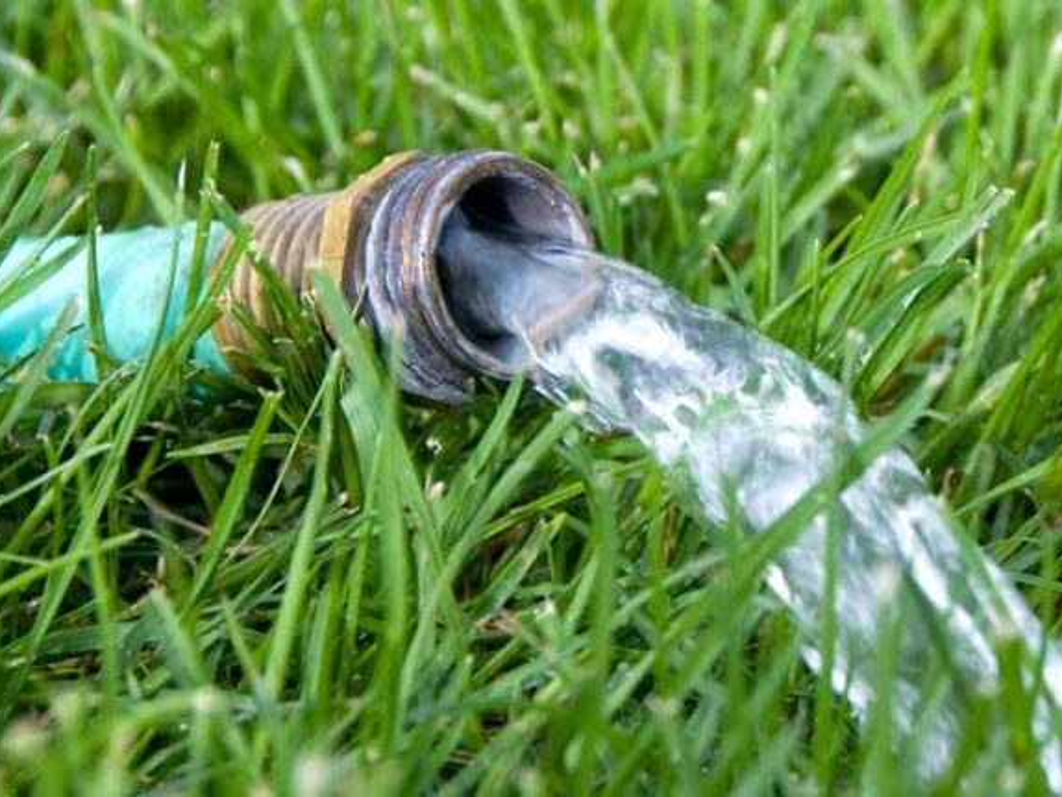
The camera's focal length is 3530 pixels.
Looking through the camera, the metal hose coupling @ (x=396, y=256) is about 40.8 centimetres away.
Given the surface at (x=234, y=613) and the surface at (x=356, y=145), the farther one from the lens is the surface at (x=356, y=145).
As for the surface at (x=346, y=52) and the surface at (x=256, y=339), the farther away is the surface at (x=346, y=52).
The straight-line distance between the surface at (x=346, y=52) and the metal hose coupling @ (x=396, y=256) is 12.1 centimetres.
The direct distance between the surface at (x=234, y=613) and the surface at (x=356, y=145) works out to 11.7 centimetres.
